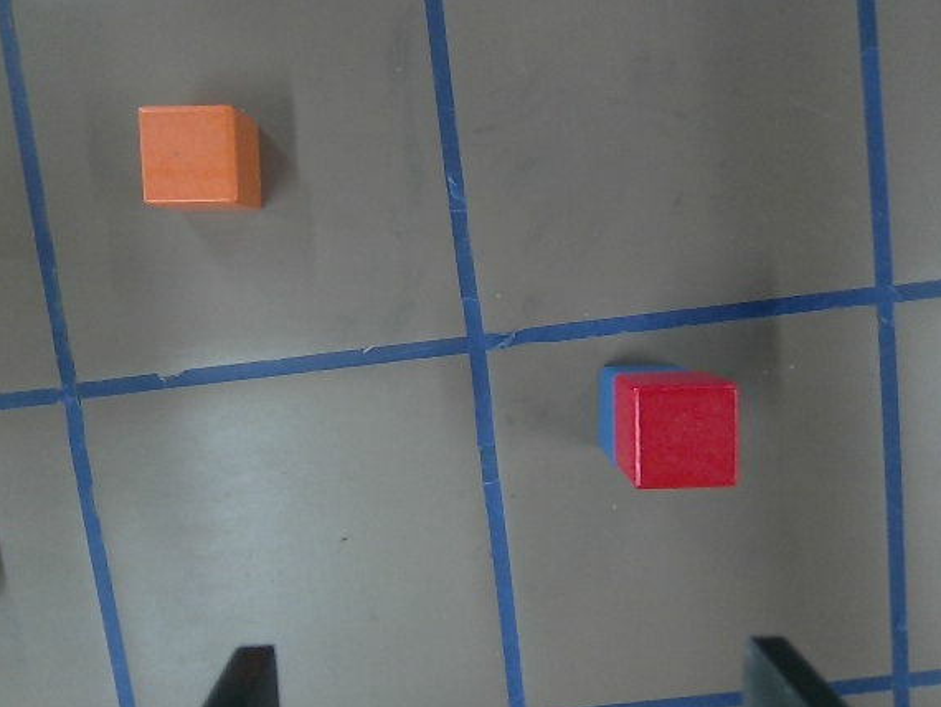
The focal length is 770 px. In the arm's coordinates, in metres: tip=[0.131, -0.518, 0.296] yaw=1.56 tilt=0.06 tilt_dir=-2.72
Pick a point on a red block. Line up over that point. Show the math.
Red block: at (674, 415)
Where the gripper would land: (482, 447)
Error right in the picture ≈ 0.087 m
Error up in the picture ≈ 0.029 m
Picture right, in the arm's axes = (cos(yaw), sin(yaw)) = (cos(1.56), sin(1.56)) = (0.011, 1.000)
Picture up, in the arm's axes = (-sin(yaw), cos(yaw)) = (-1.000, 0.011)
Move = error right × picture right + error up × picture up = 0.087 × (0.011, 1.000) + 0.029 × (-1.000, 0.011) = (-0.028, 0.087) m
Goal = tip + move = (0.131, -0.518) + (-0.028, 0.087) = (0.103, -0.431) m
Distance to move = √((-0.028)² + 0.087²) = 0.091 m
Lined up to begin with (within 0.02 m)? 0.091 ≥ 0.02, so no
